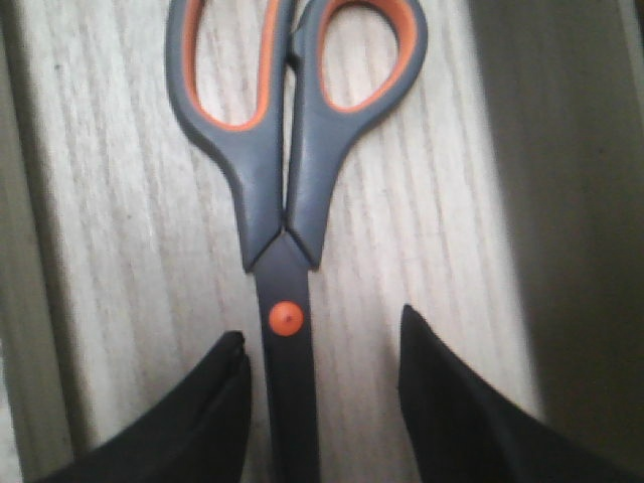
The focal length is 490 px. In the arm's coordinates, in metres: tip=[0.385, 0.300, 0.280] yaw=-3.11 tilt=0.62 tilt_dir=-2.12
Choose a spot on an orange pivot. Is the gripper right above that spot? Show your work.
Orange pivot: at (287, 316)
Where the gripper would land: (295, 355)
Gap right in the image: about -0.003 m
Gap up in the image: about 0.011 m
Image right, in the arm's axes = (cos(yaw), sin(yaw)) = (cos(-3.11), sin(-3.11)) = (-1.000, -0.032)
Image up, in the arm's axes = (-sin(yaw), cos(yaw)) = (0.032, -1.000)
Move = gap right * image right + gap up * image up = -0.003 * (-1.000, -0.032) + 0.011 * (0.032, -1.000) = (0.003, -0.011) m
Goal = tip + move = (0.385, 0.300) + (0.003, -0.011) = (0.388, 0.289) m
Length of the move = sqrt(0.003^2 + (-0.011)^2) = 0.011 m
Lined up (within 0.02 m)? 0.011 < 0.02, so yes
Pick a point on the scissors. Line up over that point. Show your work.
Scissors: at (280, 233)
Where the gripper would land: (295, 355)
Gap right in the image: about -0.005 m
Gap up in the image: about 0.034 m
Image right, in the arm's axes = (cos(yaw), sin(yaw)) = (cos(-3.11), sin(-3.11)) = (-1.000, -0.032)
Image up, in the arm's axes = (-sin(yaw), cos(yaw)) = (0.032, -1.000)
Move = gap right * image right + gap up * image up = -0.005 * (-1.000, -0.032) + 0.034 * (0.032, -1.000) = (0.006, -0.034) m
Goal = tip + move = (0.385, 0.300) + (0.006, -0.034) = (0.391, 0.266) m
Length of the move = sqrt(0.006^2 + (-0.034)^2) = 0.035 m
Lined up before moving (within 0.02 m)? 0.035 >= 0.02, so no
